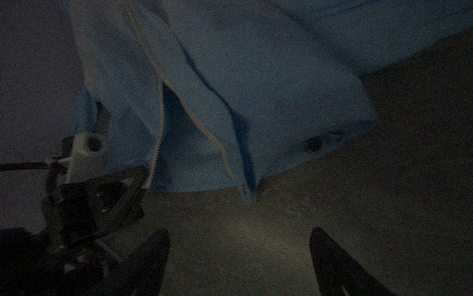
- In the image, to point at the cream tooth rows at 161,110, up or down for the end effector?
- Up, in its own frame.
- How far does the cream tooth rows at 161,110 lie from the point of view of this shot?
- Depth: 23 cm.
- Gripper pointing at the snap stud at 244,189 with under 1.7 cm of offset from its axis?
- No.
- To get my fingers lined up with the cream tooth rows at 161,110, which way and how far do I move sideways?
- Looks like 10 cm left.
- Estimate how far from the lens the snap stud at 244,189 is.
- The camera is 19 cm from the snap stud at 244,189.
